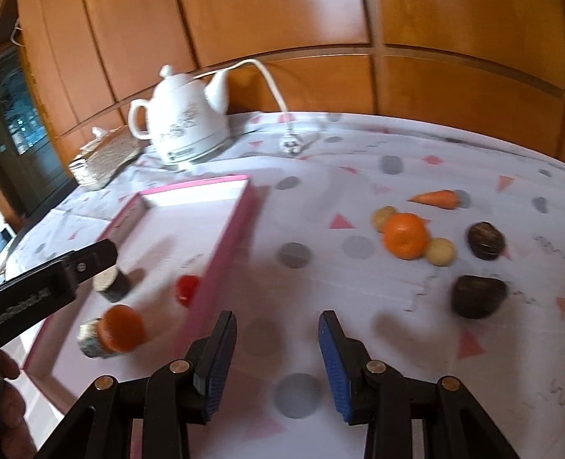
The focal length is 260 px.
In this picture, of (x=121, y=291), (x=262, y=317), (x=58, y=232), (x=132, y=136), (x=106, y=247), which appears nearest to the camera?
(x=106, y=247)

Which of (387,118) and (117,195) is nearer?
(387,118)

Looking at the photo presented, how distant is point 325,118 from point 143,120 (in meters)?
0.569

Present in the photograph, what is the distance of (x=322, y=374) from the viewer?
0.482ft

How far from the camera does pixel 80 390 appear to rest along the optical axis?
143 millimetres

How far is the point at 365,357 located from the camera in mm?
80

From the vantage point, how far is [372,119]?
1.315 feet

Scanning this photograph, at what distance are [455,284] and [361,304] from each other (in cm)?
7.9

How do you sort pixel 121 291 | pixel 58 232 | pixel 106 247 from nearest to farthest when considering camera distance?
pixel 106 247, pixel 121 291, pixel 58 232

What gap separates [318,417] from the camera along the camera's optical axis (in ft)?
0.411

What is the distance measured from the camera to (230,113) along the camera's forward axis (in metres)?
0.536

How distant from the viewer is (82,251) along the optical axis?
119 mm

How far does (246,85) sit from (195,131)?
0.167 m

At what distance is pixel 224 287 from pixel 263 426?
119 mm

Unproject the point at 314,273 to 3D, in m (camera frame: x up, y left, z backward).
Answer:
(-0.036, -0.026, -0.211)

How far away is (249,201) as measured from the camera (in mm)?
285

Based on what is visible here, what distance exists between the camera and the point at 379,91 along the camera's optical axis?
0.392 metres

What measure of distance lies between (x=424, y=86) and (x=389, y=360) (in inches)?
16.61

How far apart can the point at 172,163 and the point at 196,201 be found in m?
0.169

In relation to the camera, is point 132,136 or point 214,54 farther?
point 132,136

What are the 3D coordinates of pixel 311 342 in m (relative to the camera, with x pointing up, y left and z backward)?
(-0.077, -0.020, -0.166)

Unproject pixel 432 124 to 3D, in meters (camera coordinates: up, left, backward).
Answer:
(0.185, -0.257, -0.366)

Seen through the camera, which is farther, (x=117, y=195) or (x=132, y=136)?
(x=132, y=136)
